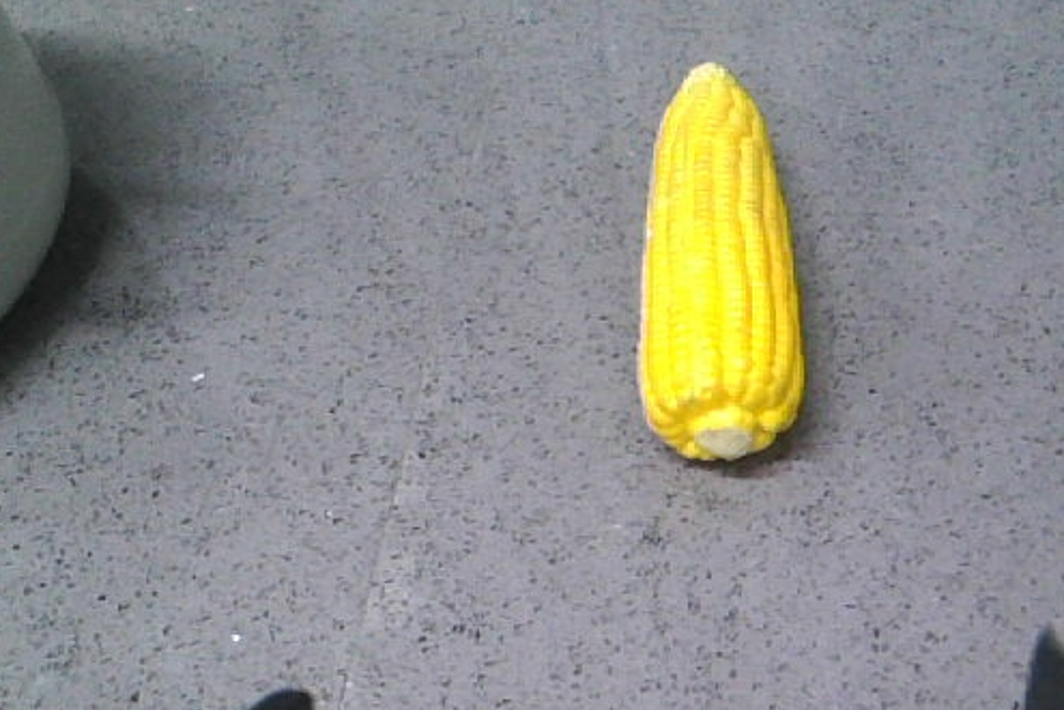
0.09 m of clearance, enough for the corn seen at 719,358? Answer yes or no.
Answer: yes
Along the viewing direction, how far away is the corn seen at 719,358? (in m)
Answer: 0.311
